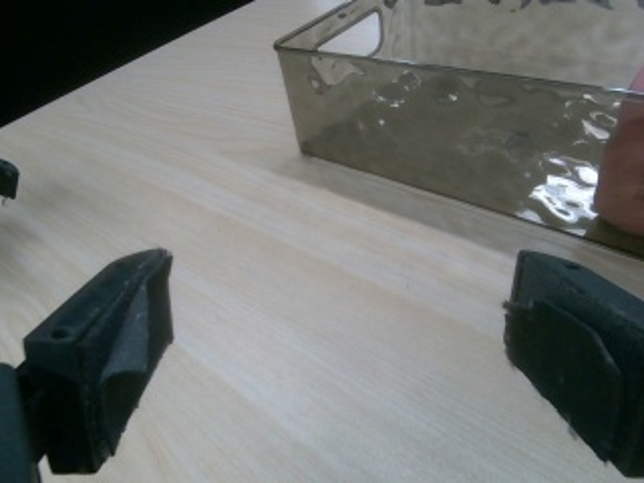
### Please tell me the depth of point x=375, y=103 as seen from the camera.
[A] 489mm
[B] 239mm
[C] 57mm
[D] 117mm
B

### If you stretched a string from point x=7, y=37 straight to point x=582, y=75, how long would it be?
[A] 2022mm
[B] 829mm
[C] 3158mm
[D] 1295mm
B

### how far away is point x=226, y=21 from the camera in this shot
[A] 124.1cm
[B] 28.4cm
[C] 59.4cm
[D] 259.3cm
C

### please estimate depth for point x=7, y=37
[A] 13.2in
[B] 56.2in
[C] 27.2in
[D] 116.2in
C

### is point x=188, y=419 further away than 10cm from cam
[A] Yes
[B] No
A

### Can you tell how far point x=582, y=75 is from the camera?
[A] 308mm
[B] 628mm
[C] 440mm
A

